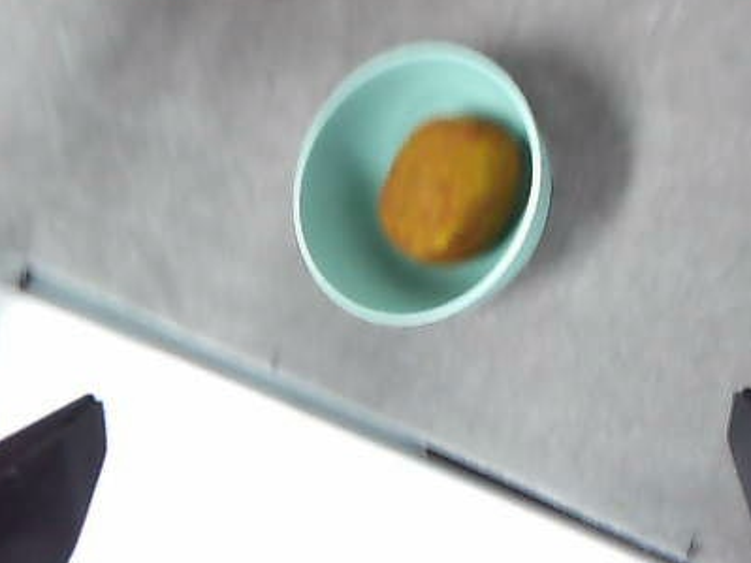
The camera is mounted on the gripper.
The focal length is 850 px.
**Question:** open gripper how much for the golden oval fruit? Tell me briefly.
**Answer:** Close to 5.8cm.

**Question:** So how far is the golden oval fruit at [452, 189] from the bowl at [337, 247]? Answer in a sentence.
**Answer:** I get 6.3cm.

